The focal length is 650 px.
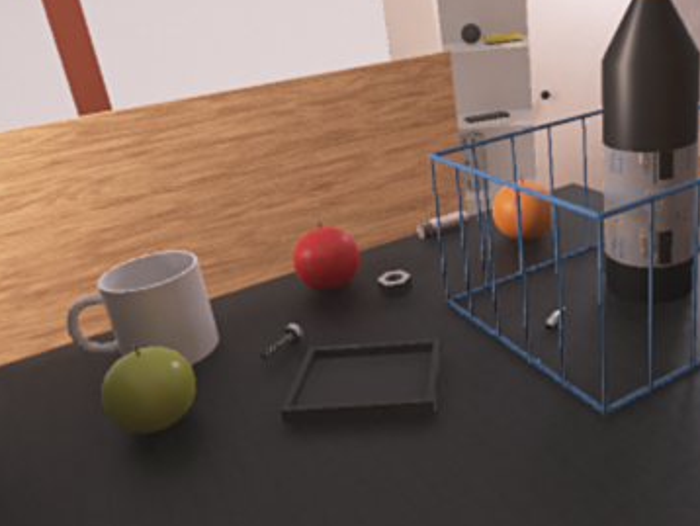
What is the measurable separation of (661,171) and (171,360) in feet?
1.49

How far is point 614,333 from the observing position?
1.885 ft

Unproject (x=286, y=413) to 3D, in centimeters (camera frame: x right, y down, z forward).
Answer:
(-4.9, 12.1, 54.6)

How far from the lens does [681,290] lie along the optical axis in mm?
602

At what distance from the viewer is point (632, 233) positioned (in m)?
0.59

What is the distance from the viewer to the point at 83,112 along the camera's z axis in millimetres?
2044

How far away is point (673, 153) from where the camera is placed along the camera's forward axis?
545 mm

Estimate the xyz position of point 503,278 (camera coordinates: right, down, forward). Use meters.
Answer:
(0.169, 0.017, 0.702)

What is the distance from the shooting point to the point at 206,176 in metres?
1.11

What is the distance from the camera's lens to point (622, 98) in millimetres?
544

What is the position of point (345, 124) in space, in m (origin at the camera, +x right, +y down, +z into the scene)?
(-0.007, -0.251, 1.175)

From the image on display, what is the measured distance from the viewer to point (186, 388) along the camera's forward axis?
0.56 meters

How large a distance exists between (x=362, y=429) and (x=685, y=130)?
38.0cm

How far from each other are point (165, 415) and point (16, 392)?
0.21 metres

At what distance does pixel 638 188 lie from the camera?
0.57m

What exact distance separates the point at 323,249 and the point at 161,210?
18.59 inches

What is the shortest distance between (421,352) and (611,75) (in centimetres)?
30.6
